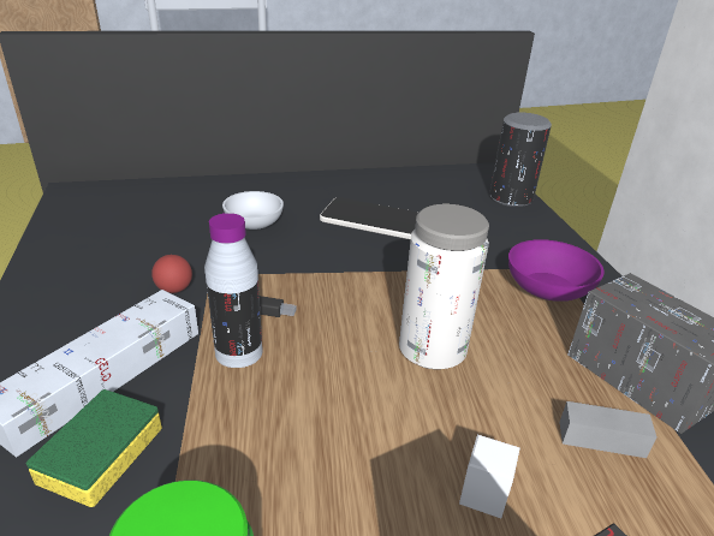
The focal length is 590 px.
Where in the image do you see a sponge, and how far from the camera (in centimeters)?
(95,447), 43.8 centimeters

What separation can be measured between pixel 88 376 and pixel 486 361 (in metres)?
0.368

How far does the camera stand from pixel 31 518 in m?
0.414

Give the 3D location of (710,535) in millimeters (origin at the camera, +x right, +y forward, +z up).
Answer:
(261, 428, -198)

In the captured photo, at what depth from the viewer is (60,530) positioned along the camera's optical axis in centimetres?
40.7

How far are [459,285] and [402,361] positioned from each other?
0.363ft

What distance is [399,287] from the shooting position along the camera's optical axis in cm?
68.9

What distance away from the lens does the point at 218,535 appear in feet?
0.982

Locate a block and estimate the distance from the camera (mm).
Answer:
(489, 476), 413 mm

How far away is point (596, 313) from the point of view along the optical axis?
0.554m

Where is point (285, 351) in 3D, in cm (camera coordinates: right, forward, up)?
(-7.1, 58.3, -8.4)

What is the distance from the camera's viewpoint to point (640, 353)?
52.6 centimetres

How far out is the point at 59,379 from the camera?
48.4cm

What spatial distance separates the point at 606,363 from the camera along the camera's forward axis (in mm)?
559
